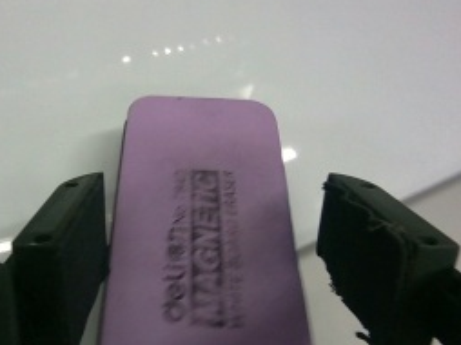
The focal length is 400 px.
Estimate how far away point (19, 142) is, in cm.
15.7
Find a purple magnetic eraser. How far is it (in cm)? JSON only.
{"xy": [205, 342], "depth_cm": 8.5}
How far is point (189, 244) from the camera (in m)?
0.10
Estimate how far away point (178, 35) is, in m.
0.19
